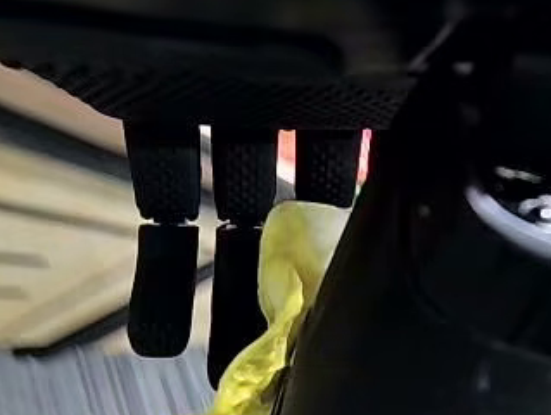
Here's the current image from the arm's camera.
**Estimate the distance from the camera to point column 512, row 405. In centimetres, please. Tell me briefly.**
Depth: 5.7 centimeters.

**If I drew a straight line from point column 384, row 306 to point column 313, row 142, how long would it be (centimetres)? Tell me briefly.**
About 8.6 centimeters.

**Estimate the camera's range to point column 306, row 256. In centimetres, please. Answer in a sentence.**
The depth is 10.9 centimeters.

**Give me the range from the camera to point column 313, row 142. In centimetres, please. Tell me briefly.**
Somewhere near 14.1 centimeters.

